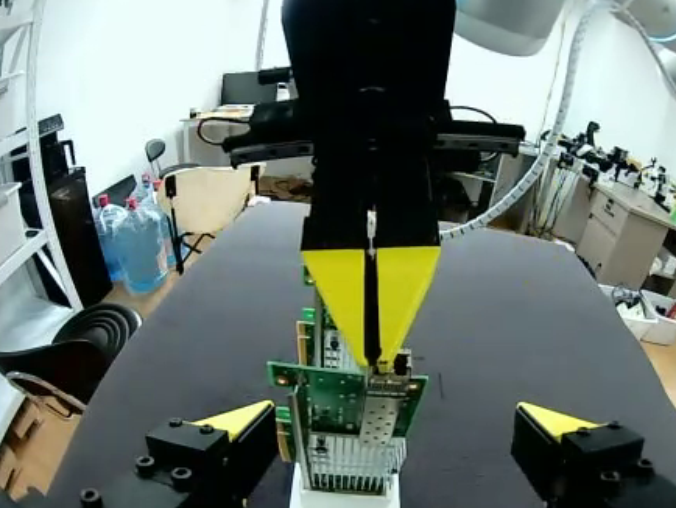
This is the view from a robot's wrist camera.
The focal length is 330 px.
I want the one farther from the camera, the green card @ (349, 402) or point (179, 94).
point (179, 94)
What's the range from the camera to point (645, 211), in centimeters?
124.1
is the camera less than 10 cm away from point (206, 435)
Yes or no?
Yes
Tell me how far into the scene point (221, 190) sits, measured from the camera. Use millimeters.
1344
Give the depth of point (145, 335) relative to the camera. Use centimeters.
32.7
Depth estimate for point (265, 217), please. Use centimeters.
60.3
